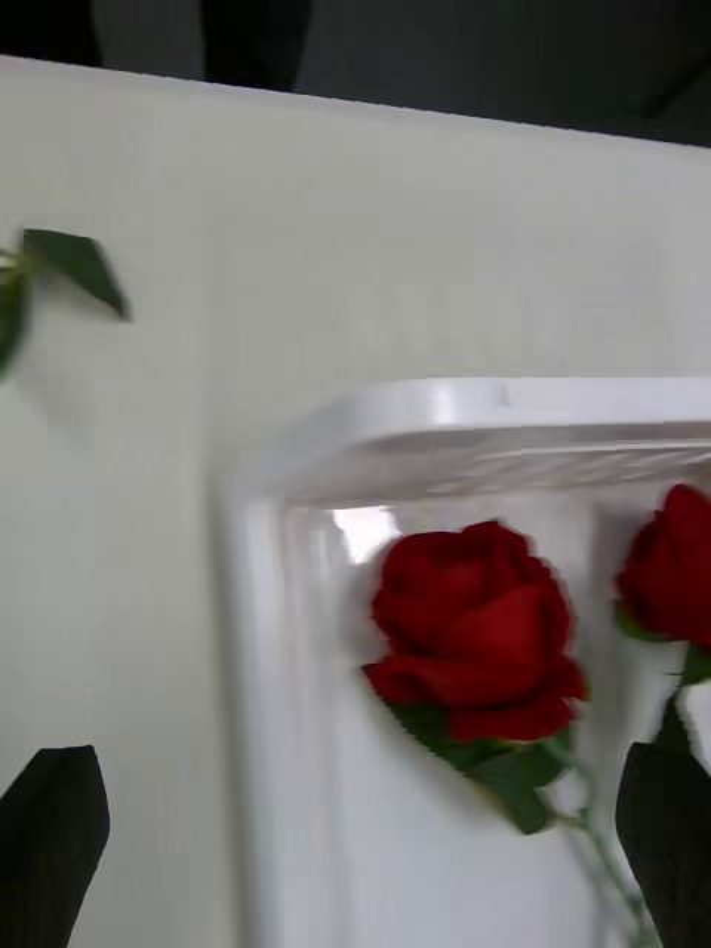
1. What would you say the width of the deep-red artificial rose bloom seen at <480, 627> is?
6.9 cm
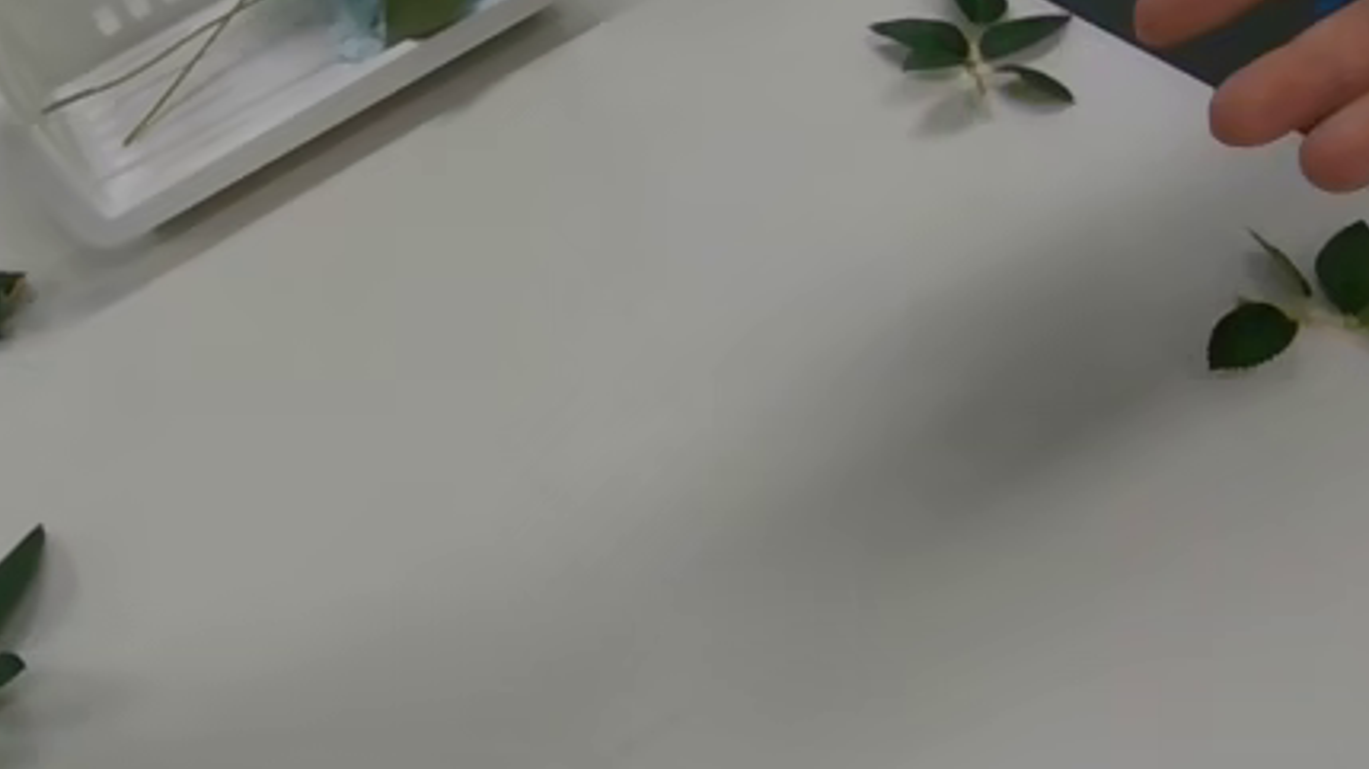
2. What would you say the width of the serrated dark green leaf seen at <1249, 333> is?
3.1 cm
